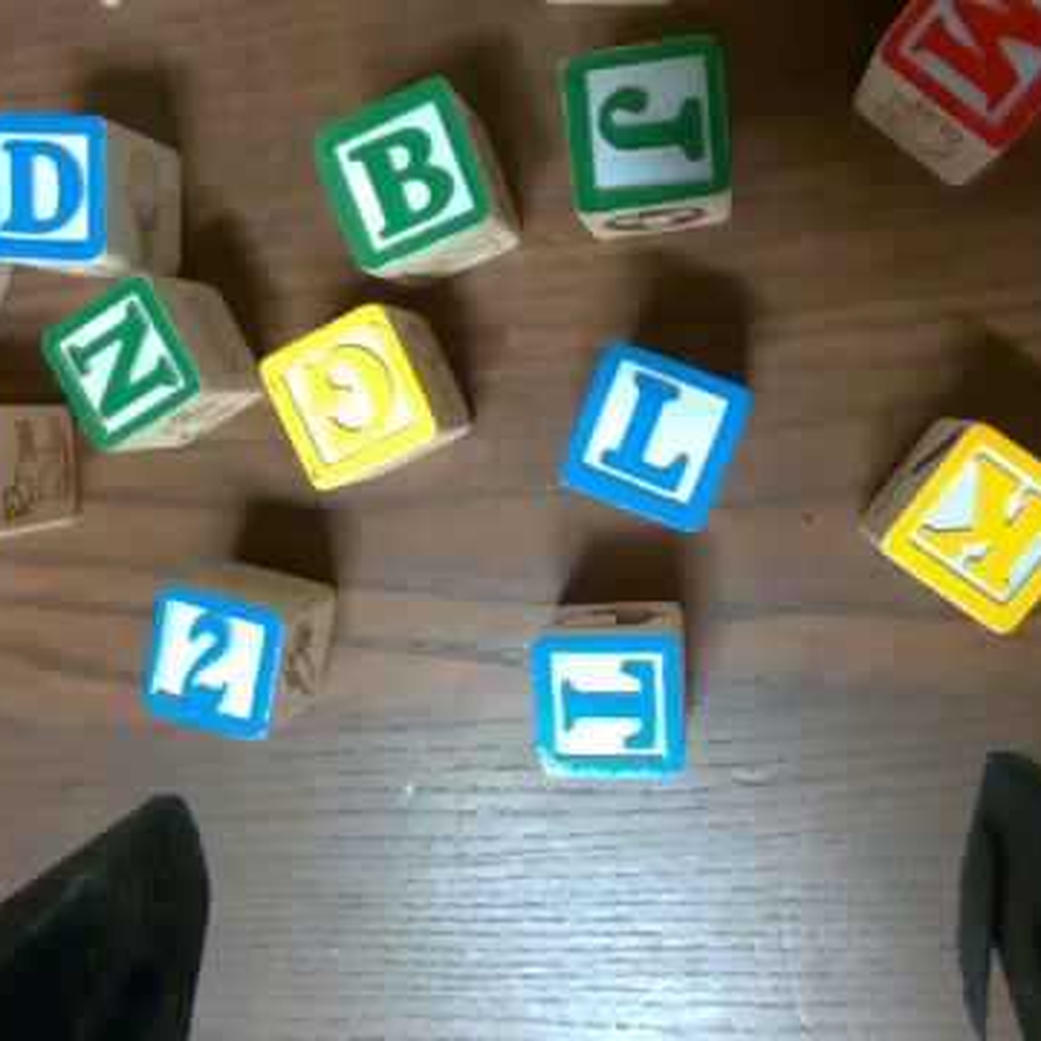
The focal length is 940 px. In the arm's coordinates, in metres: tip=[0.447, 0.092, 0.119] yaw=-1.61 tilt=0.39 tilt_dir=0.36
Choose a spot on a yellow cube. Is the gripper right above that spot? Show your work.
Yellow cube: pixel (360, 380)
Going straight down, the gripper lands at: (637, 657)
Gap right in the picture ~ -0.056 m
Gap up in the picture ~ 0.056 m
Picture right, in the arm's axes = (cos(yaw), sin(yaw)) = (cos(-1.61), sin(-1.61)) = (-0.039, -0.999)
Picture up, in the arm's axes = (-sin(yaw), cos(yaw)) = (0.999, -0.039)
Move = gap right * picture right + gap up * picture up = -0.056 * (-0.039, -0.999) + 0.056 * (0.999, -0.039) = (0.058, 0.054) m
Target = tip + move = (0.447, 0.092) + (0.058, 0.054) = (0.505, 0.146) m
Distance to move = sqrt(0.058**2 + 0.054**2) = 0.079 m
Lined up (within 0.02 m)? 0.079 >= 0.02, so no
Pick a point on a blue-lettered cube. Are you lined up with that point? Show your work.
Blue-lettered cube: pixel (663, 414)
Going straight down, the gripper lands at: (637, 657)
Gap right in the picture ~ 0.005 m
Gap up in the picture ~ 0.048 m
Picture right, in the arm's axes = (cos(yaw), sin(yaw)) = (cos(-1.61), sin(-1.61)) = (-0.039, -0.999)
Picture up, in the arm's axes = (-sin(yaw), cos(yaw)) = (0.999, -0.039)
Move = gap right * picture right + gap up * picture up = 0.005 * (-0.039, -0.999) + 0.048 * (0.999, -0.039) = (0.048, -0.007) m
Target = tip + move = (0.447, 0.092) + (0.048, -0.007) = (0.495, 0.085) m
Distance to move = sqrt(0.048**2 + (-0.007)**2) = 0.049 m
Lined up (within 0.02 m)? 0.049 >= 0.02, so no
